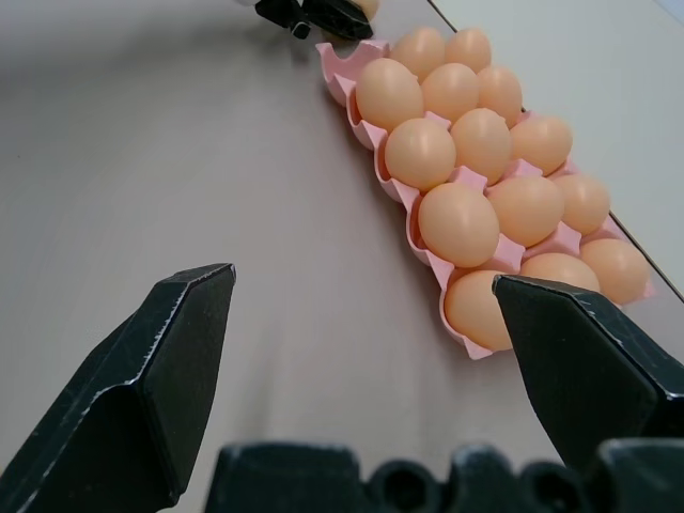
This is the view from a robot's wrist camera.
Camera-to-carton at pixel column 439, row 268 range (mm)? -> 211 mm
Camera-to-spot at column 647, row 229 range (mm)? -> 309 mm
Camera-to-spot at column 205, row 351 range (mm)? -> 80 mm
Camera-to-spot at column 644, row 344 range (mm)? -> 63 mm
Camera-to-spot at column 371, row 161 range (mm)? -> 283 mm
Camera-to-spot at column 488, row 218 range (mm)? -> 213 mm
